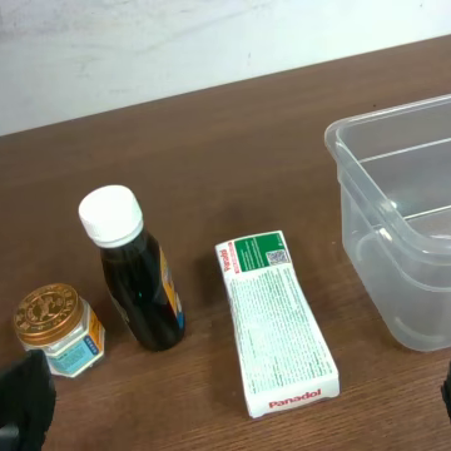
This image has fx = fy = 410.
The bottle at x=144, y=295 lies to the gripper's left.
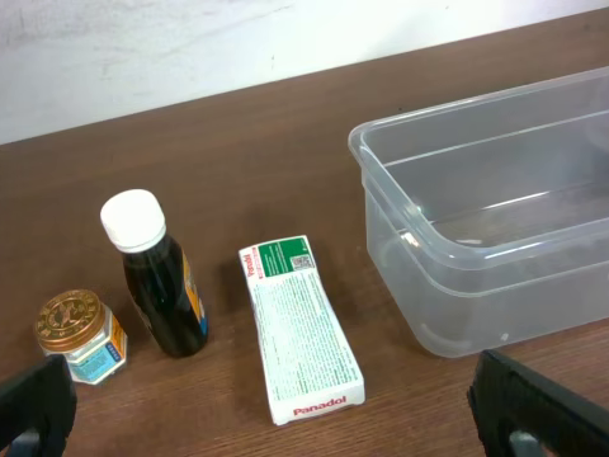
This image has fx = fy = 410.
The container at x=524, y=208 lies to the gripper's right.
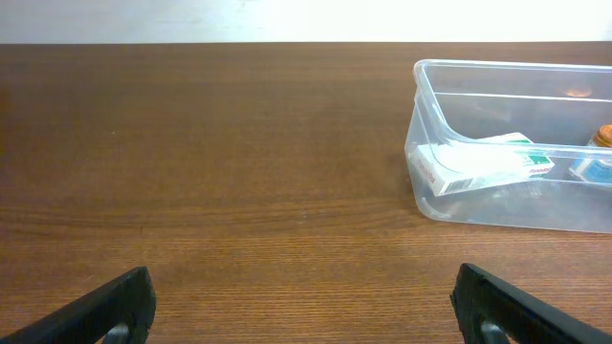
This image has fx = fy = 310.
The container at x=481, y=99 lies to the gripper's right.
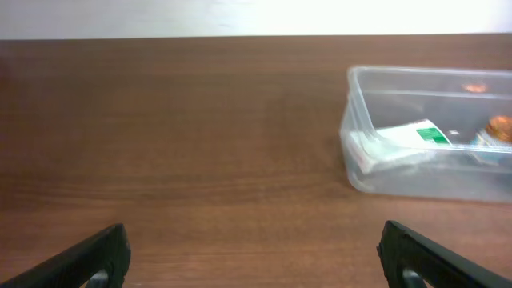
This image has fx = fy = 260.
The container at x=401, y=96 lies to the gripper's right.
